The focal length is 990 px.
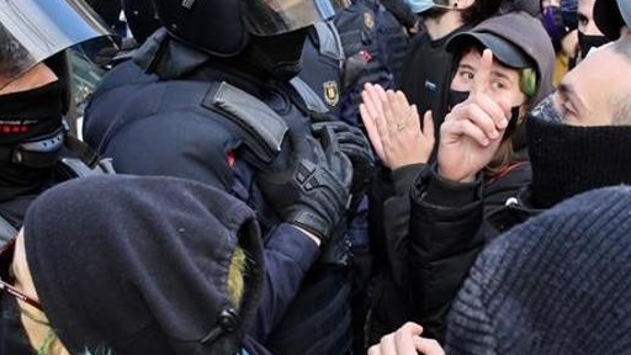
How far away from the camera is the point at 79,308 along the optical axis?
131cm

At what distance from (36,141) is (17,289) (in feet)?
1.98

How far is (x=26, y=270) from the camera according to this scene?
147cm

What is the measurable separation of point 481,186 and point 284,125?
0.64 m

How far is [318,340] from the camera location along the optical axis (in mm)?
2818

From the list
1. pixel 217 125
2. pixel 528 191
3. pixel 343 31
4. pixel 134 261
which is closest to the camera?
pixel 134 261

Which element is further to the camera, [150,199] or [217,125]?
[217,125]

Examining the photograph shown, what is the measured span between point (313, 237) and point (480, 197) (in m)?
0.52

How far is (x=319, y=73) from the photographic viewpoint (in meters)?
4.38

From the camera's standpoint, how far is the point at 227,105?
2.54 meters

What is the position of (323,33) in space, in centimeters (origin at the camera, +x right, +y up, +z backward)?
(4, 71, -491)

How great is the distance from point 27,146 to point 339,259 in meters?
1.12

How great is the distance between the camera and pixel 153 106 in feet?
8.54

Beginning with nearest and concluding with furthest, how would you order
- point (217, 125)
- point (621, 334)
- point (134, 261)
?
1. point (621, 334)
2. point (134, 261)
3. point (217, 125)

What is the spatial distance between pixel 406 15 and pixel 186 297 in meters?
6.13

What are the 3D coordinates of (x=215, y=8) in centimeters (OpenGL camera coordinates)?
(-28, 47, -273)

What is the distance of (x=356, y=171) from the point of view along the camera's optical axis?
10.2ft

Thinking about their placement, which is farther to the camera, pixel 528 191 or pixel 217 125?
pixel 217 125

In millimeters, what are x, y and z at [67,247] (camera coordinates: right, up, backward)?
(-335, -94, -1325)

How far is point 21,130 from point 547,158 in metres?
1.07

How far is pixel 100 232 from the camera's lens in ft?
4.30

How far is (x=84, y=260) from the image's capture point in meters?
1.31
